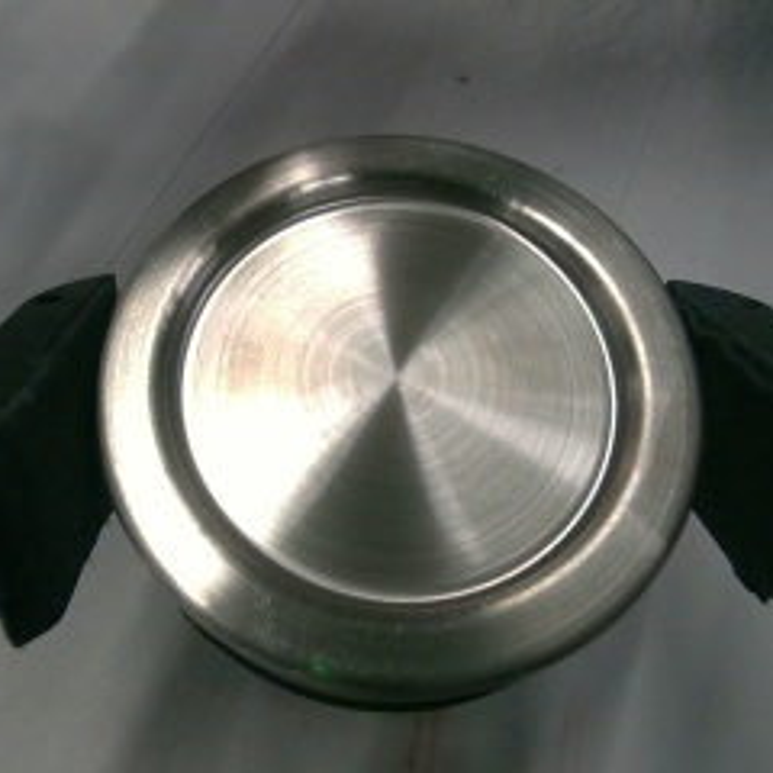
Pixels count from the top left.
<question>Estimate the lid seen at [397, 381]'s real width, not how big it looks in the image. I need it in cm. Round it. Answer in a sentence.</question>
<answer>The lid seen at [397, 381] is approximately 7 cm in width.</answer>
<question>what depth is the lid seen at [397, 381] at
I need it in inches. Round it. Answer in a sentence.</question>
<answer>From where the picture was taken, the lid seen at [397, 381] is about 3 in away.</answer>
